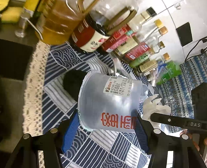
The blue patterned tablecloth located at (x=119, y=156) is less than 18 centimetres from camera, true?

No

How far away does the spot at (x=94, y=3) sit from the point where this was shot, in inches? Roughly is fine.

Somewhere near 7 inches.

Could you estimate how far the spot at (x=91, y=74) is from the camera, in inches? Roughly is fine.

Approximately 5 inches.

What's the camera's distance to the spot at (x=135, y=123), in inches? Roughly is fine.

4 inches.

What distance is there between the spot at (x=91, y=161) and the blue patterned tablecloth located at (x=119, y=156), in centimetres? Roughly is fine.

That's roughly 9 centimetres.

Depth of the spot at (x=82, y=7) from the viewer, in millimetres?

The depth is 177 millimetres.

